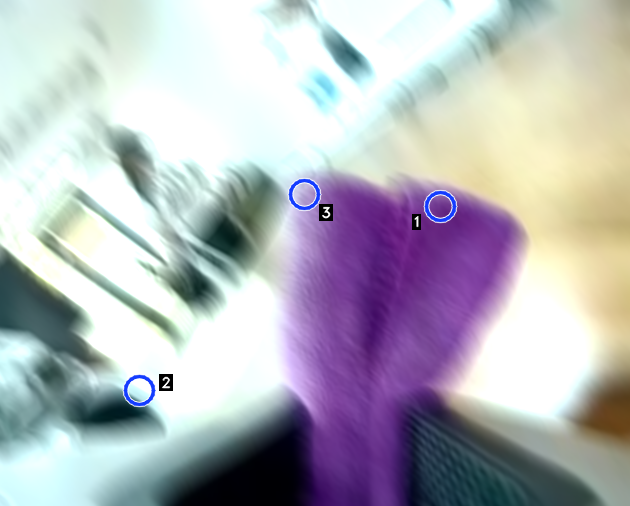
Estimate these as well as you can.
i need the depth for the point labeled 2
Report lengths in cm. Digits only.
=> 23.5
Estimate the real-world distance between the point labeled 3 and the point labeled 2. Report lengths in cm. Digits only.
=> 20.6
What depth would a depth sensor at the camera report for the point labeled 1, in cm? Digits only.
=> 9.8
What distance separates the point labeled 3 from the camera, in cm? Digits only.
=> 10.9
